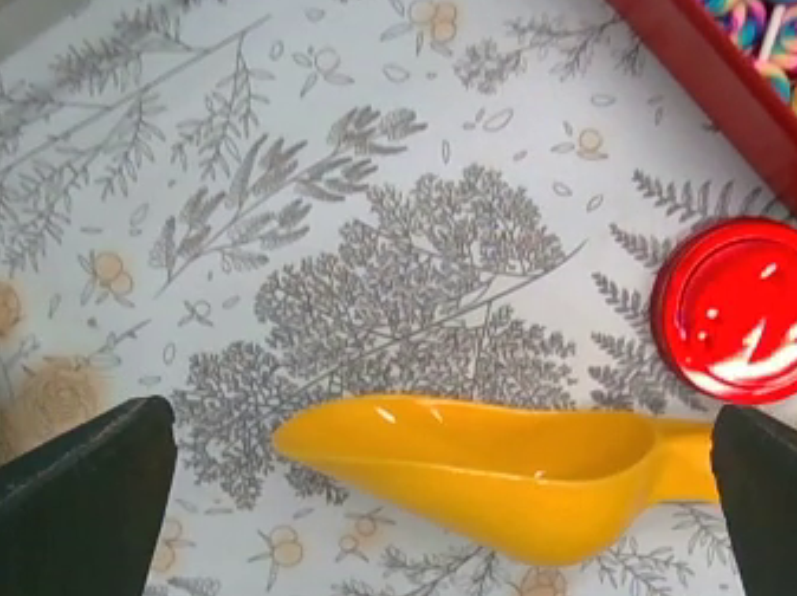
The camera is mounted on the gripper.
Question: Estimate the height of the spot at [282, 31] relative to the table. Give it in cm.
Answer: It's 0.0 cm up.

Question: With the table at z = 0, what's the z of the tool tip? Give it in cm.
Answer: I'd estimate 17.7 cm.

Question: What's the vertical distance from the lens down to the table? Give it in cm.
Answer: The camera is at 32.4 cm.

